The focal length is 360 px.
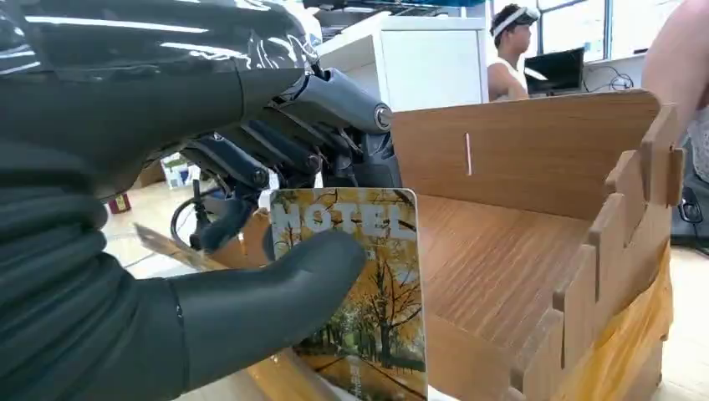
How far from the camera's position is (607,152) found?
7.32 inches

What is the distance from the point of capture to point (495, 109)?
22.9cm

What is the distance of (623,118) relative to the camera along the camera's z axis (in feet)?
0.574

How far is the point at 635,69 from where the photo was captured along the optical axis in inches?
78.94

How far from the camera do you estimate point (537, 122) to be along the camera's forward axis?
0.210 meters

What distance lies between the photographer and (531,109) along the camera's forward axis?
0.692 ft

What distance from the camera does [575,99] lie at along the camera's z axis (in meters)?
0.190
